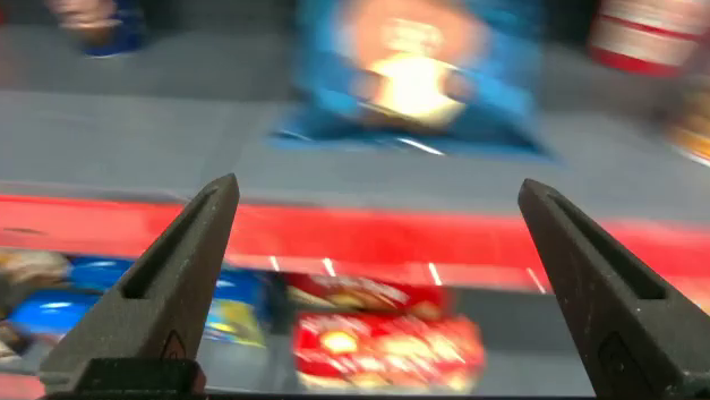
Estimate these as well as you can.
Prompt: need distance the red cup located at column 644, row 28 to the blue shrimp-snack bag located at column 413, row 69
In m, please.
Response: Roughly 0.274 m

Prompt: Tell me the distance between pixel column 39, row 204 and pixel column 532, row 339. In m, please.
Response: Roughly 0.632 m

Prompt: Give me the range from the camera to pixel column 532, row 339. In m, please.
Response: Roughly 0.589 m

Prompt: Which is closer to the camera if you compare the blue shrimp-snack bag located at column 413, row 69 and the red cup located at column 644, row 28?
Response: The blue shrimp-snack bag

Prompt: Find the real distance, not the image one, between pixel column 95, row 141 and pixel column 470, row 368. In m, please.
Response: Roughly 0.495 m

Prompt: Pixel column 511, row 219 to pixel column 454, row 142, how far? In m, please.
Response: Roughly 0.080 m

